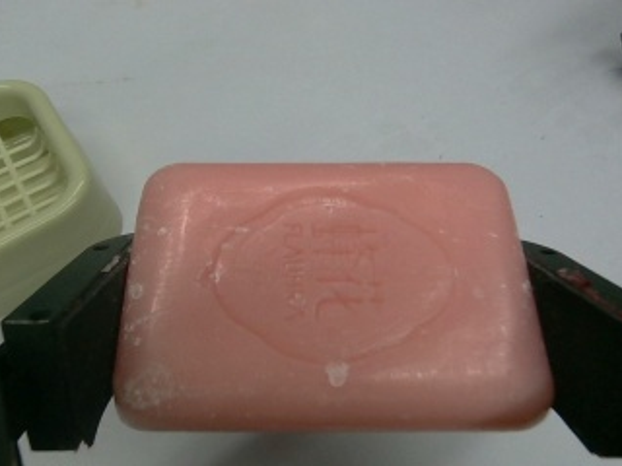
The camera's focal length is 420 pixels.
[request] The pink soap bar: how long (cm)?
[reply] 7.1 centimetres
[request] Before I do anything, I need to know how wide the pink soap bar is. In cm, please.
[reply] 4.7 centimetres
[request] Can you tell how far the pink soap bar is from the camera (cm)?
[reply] 7.1 centimetres
